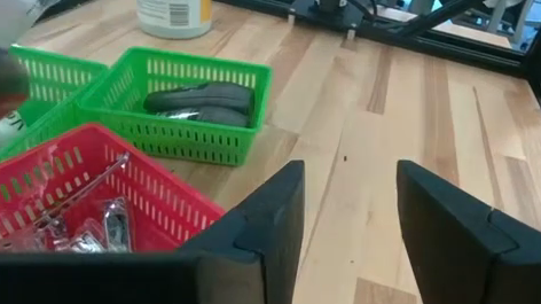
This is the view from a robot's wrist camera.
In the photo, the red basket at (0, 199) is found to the left of the gripper.
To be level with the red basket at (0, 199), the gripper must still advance 11.3 cm.
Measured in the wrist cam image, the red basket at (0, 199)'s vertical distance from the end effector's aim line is 8.5 cm down.
